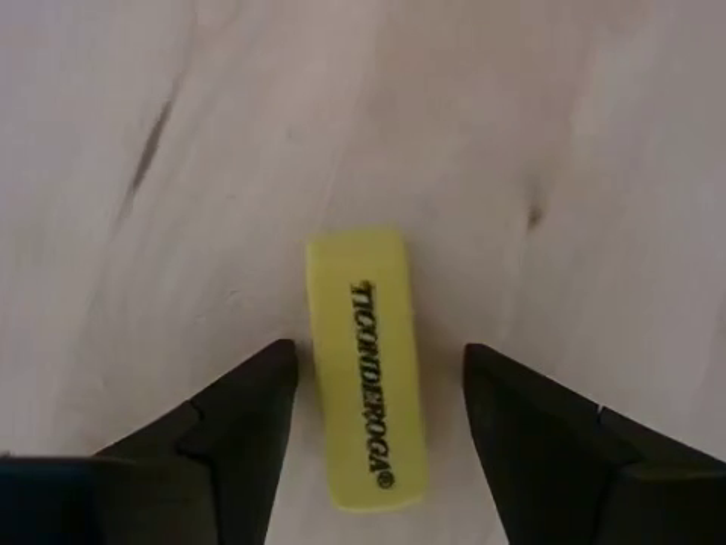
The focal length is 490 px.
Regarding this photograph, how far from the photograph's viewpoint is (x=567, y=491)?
69 mm

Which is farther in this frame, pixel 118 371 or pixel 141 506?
pixel 118 371

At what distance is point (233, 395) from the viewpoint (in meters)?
0.07

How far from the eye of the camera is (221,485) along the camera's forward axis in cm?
5.9

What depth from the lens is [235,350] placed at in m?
0.11

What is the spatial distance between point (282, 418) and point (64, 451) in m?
0.05

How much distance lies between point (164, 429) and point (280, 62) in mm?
80

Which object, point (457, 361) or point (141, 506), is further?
point (457, 361)

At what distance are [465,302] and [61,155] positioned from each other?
9.5 cm

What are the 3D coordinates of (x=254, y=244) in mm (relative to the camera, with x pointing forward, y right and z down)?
(107, -24, -6)

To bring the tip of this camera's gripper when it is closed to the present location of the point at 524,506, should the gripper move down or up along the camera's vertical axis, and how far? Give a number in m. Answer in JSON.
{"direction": "down", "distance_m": 0.018}

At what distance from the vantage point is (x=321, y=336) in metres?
0.10

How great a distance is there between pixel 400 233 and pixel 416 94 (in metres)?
0.03

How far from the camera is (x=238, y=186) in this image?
4.18 inches

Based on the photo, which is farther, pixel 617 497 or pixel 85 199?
pixel 85 199

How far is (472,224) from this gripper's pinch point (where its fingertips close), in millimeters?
37

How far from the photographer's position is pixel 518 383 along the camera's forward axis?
0.09m

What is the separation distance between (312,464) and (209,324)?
1.52 inches

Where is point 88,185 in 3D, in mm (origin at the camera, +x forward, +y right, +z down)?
(103, -60, -19)

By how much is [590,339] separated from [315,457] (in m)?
0.07

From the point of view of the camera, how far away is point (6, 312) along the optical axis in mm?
101

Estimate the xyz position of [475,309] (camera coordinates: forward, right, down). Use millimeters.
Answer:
(111, 25, 8)

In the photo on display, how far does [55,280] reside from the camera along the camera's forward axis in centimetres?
10.2

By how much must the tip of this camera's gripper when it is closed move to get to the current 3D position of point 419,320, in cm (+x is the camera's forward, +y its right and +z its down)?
(0.0, 1.0, -1.0)

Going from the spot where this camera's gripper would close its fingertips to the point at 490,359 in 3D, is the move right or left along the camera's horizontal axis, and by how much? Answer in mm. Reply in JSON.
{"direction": "right", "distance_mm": 22}
